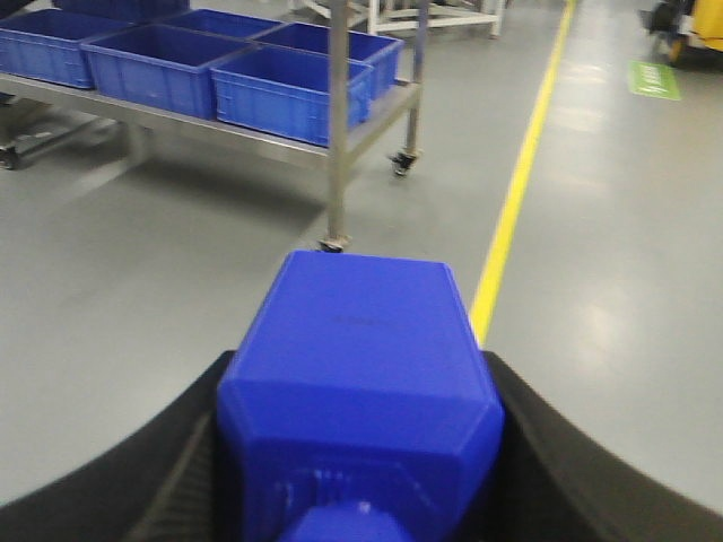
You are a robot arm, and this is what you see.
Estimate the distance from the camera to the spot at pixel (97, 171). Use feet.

7.3 ft

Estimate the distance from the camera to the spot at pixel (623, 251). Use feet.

6.6 ft

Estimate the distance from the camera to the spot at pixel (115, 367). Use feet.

4.7 ft

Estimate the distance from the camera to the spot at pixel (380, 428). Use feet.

0.3 ft

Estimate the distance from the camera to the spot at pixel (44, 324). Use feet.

5.1 ft

